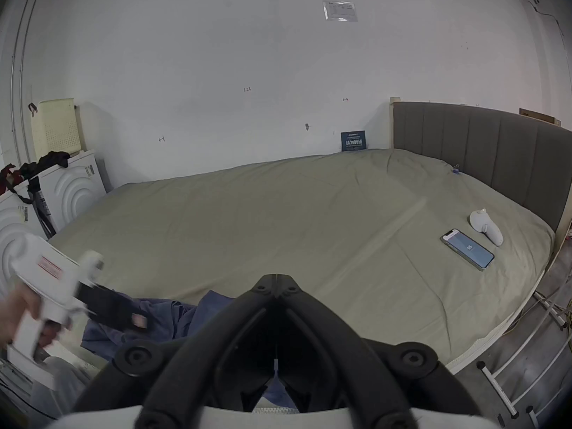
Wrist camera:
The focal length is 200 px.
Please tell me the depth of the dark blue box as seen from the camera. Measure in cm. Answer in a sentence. The range from the camera to the dark blue box is 124.8 cm.
